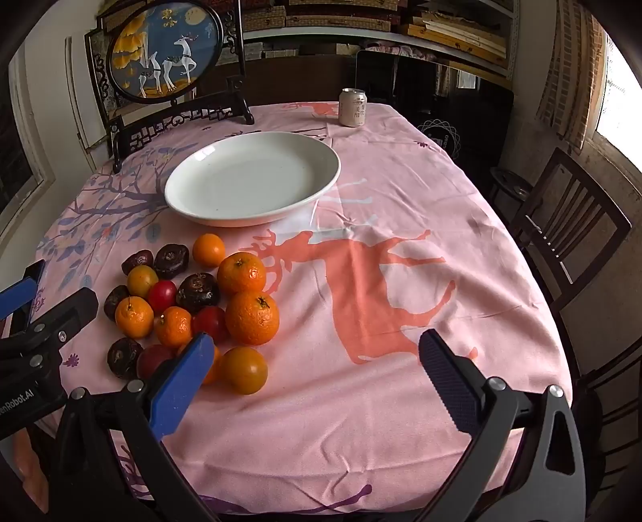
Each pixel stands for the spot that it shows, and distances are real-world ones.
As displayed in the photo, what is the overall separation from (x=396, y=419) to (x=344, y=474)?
0.06 m

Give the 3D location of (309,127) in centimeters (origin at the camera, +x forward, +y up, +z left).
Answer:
(50.4, 30.9, 1.8)

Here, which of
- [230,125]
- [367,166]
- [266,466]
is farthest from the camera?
[230,125]

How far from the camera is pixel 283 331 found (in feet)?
0.67

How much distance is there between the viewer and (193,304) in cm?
19.9

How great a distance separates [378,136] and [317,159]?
18.5cm

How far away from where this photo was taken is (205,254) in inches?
9.08

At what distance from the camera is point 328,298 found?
0.23 meters

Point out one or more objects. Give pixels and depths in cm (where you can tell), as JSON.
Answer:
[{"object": "drink can", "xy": [353, 108], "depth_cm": 47.9}, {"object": "wooden chair", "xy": [569, 224]}, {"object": "framed deer screen", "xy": [160, 52]}, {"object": "empty white plate", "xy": [321, 176], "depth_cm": 33.6}]

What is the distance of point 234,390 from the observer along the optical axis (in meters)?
0.17

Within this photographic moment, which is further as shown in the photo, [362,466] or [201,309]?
[201,309]

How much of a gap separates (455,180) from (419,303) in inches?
10.33

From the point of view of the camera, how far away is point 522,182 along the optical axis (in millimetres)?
1008

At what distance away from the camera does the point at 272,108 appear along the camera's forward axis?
62.9 centimetres

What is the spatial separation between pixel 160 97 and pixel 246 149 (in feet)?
1.13

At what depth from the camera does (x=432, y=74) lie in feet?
5.86

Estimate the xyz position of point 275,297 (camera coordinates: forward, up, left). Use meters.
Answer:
(0.226, -0.032, 0.039)

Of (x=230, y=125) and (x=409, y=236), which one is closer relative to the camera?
(x=409, y=236)
